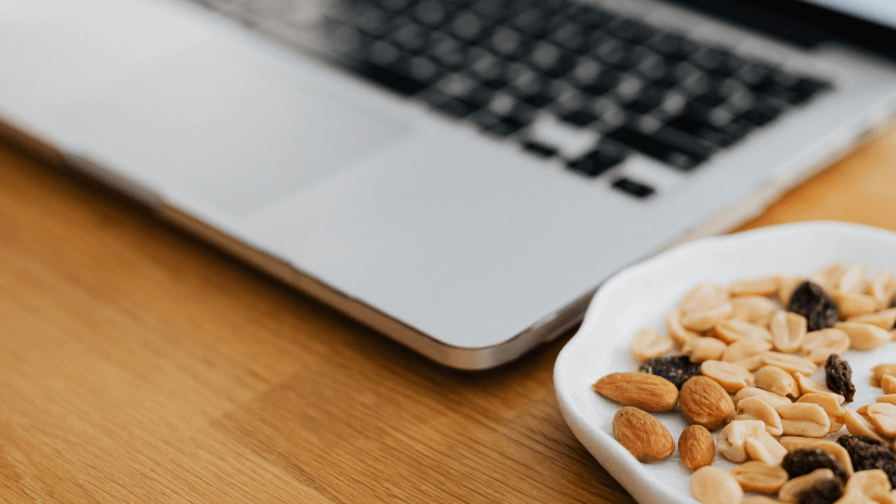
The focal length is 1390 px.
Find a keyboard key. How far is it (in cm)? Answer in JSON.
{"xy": [665, 145], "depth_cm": 43.4}
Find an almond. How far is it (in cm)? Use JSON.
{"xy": [638, 391], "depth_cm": 34.4}
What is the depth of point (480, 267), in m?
0.395
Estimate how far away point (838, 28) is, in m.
0.463
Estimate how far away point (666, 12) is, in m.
0.512
